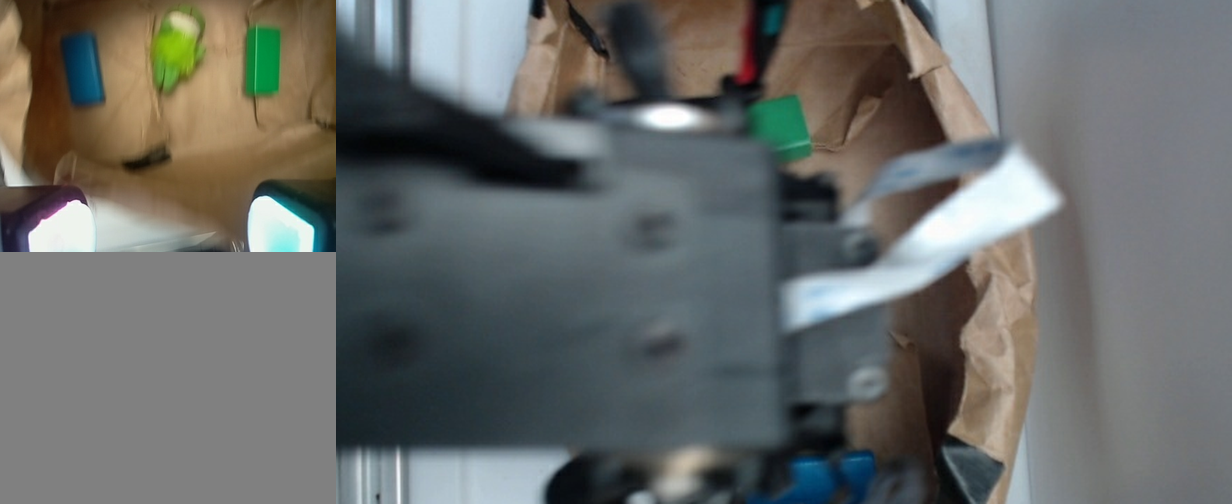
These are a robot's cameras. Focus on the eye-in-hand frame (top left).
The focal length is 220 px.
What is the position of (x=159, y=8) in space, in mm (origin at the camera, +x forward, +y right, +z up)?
(200, -8, 110)

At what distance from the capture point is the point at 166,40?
0.198m

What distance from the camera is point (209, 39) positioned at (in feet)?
0.676

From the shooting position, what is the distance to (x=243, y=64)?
0.213m

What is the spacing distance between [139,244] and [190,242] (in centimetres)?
5.0

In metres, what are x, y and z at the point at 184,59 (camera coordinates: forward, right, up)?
(0.199, 0.015, 0.061)

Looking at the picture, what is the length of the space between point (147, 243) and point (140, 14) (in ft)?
0.722

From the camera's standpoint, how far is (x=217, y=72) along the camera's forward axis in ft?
0.691

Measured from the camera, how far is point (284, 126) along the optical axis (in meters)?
0.216

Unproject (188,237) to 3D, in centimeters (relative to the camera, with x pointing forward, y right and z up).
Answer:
(21.6, 2.0, -11.1)

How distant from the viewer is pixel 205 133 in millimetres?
211

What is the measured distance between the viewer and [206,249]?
0.217m

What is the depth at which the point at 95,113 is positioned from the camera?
0.198m

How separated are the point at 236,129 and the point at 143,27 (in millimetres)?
130

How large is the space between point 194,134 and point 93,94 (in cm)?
9.9

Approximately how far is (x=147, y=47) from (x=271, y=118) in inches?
5.44

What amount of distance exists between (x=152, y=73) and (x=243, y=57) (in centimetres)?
9.0

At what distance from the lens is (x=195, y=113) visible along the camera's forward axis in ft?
0.689
